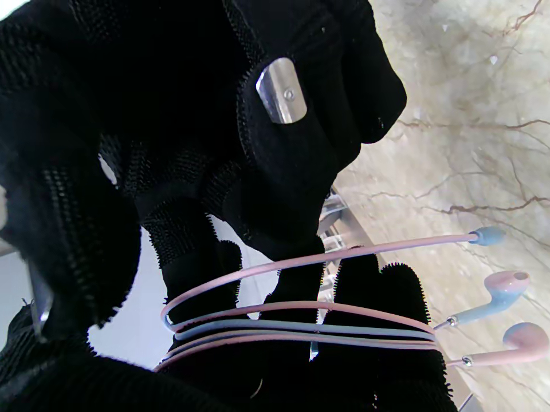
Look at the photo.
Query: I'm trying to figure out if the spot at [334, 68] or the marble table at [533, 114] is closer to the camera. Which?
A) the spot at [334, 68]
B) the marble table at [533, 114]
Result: A) the spot at [334, 68]
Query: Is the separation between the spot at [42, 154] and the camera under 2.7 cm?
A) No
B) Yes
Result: A) No
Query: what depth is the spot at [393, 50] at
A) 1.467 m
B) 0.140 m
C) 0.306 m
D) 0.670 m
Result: C) 0.306 m
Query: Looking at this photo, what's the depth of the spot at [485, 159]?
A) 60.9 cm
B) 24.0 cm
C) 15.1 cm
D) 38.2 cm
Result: B) 24.0 cm
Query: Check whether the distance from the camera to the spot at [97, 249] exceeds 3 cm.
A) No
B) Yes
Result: B) Yes
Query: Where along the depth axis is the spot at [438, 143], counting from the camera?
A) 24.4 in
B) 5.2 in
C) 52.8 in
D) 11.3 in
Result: D) 11.3 in
